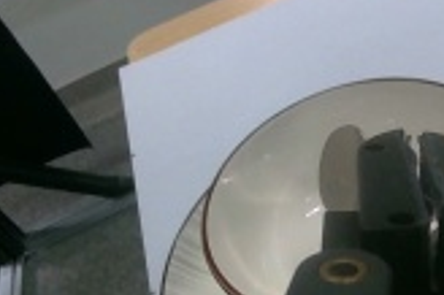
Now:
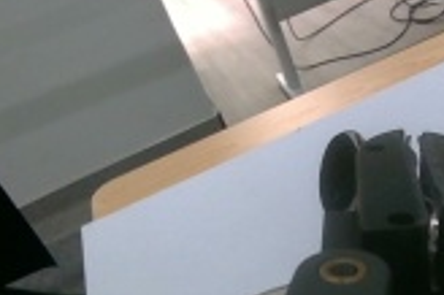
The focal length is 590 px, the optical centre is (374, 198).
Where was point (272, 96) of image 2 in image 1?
out of view
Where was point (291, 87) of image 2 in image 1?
out of view
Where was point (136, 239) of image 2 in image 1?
[175, 78]
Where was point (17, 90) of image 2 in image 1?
out of view
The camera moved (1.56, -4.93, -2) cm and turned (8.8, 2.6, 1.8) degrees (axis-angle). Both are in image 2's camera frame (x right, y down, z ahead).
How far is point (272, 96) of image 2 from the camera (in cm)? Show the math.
Same point in image 1: out of view, so can't triangulate
Depth by eye ≈ 218.0 cm
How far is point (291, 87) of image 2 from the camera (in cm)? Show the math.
Same point in image 1: out of view, so can't triangulate
Depth by eye ≈ 212.5 cm
